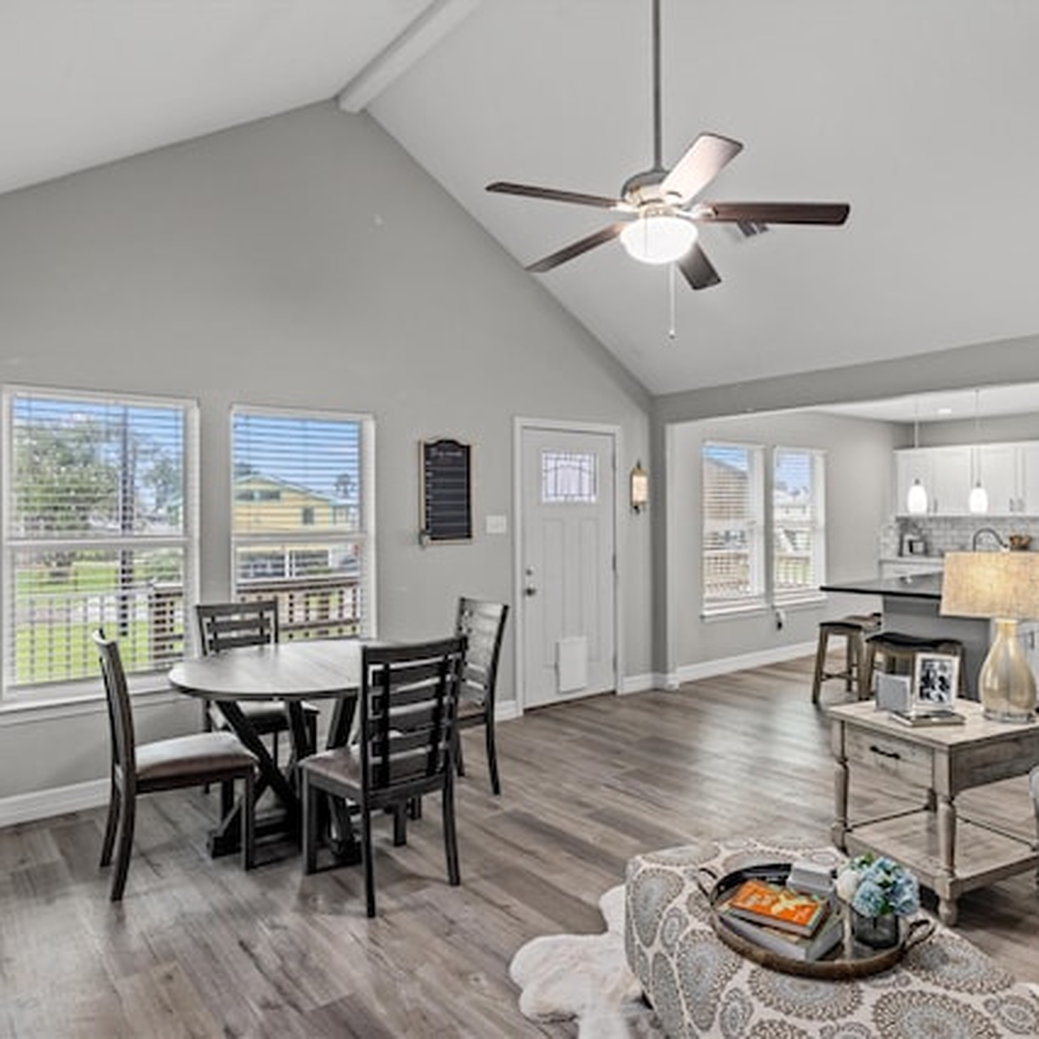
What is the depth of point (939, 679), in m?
3.170
